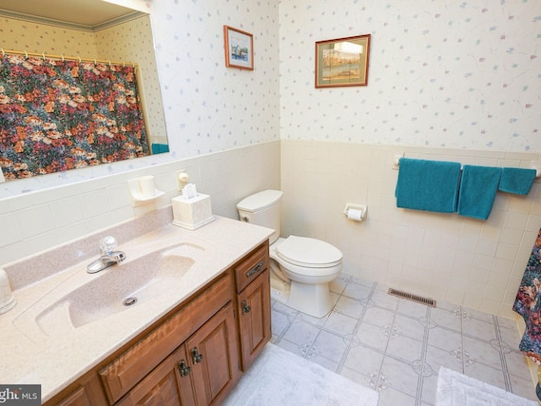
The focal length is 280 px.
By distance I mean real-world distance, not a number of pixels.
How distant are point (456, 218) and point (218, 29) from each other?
1.90m

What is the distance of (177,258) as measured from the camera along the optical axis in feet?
4.08

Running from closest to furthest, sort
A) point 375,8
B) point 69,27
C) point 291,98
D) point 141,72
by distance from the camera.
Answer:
point 69,27 → point 141,72 → point 375,8 → point 291,98

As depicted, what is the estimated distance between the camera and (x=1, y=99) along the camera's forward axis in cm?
90

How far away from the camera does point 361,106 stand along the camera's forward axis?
191 cm

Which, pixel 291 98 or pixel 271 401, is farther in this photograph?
pixel 291 98

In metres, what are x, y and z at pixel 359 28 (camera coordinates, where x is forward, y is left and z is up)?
(1.78, -0.58, 1.14)

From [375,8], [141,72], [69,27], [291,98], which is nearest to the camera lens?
[69,27]

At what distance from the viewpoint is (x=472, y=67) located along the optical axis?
1.54m

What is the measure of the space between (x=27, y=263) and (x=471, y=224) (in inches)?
91.0

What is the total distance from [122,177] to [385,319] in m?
1.84

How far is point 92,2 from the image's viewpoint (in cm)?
108

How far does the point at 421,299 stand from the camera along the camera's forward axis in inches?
80.7

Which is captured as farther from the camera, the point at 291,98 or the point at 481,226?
the point at 291,98

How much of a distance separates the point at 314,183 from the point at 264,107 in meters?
0.72

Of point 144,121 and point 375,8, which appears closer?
point 144,121

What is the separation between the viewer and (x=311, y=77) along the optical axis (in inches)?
80.2

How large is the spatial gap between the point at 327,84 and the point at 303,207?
39.3 inches

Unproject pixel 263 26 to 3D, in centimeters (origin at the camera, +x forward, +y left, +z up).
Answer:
(191, 4, 122)

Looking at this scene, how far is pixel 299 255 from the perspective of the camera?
1.83 metres

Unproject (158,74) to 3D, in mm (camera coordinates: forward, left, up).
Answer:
(1334, 534, 612)

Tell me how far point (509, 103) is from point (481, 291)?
48.5 inches

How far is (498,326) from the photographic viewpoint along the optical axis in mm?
1773
